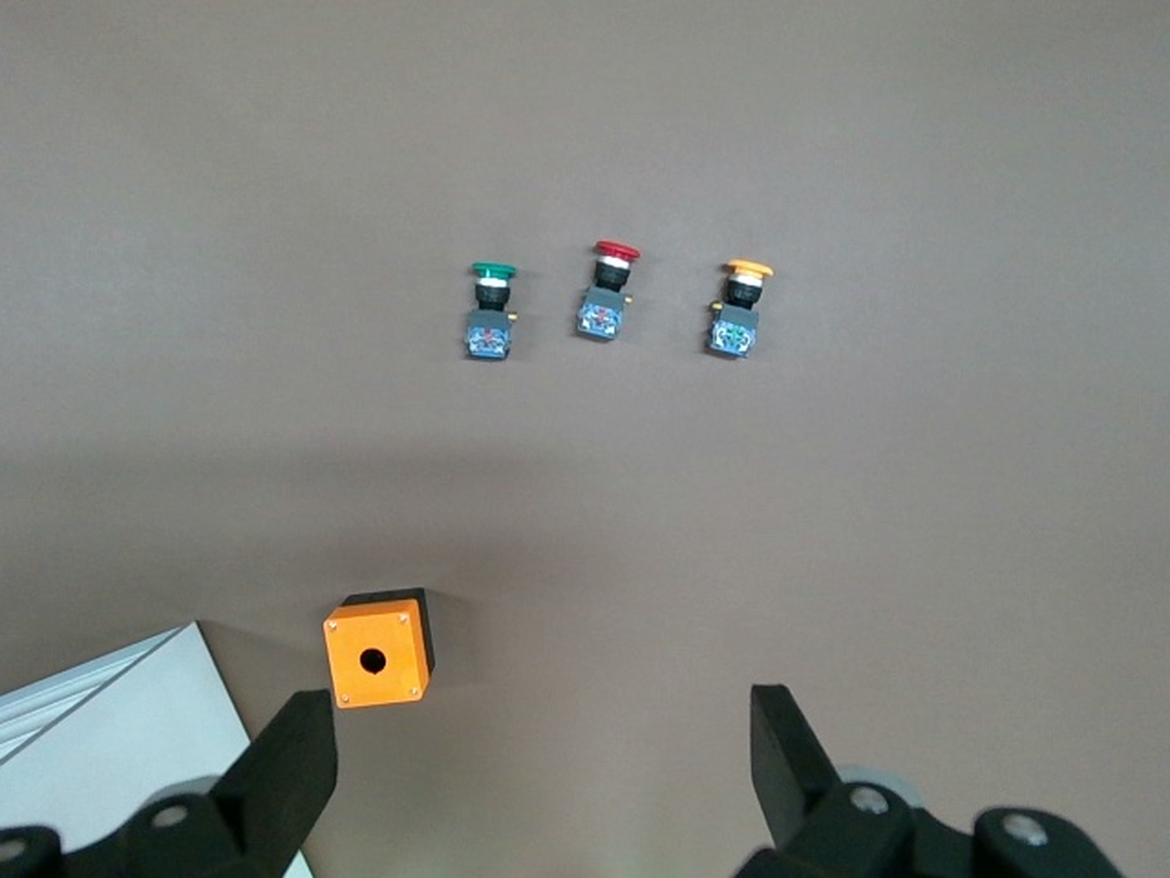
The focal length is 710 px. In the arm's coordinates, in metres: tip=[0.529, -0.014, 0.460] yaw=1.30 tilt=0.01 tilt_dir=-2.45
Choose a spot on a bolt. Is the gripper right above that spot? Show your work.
Bolt: pixel (1021, 827)
Spot straight below the gripper: (576, 451)
Offset right in the image ≈ 0.070 m
Offset up in the image ≈ 0.014 m (measured parallel to the ground, though from here the point appears below the landing spot)
Image right, in the arm's axes = (cos(yaw), sin(yaw)) = (cos(1.30), sin(1.30)) = (0.267, 0.964)
Image up, in the arm's axes = (-sin(yaw), cos(yaw)) = (-0.964, 0.267)
Move = offset right × image right + offset up × image up = 0.070 × (0.267, 0.964) + 0.014 × (-0.964, 0.267) = (0.005, 0.071) m
Goal = tip + move = (0.529, -0.014) + (0.005, 0.071) = (0.534, 0.057) m
Distance to move = √(0.005² + 0.071²) = 0.071 m
Lined up (within 0.02 m)? 0.071 ≥ 0.02, so no
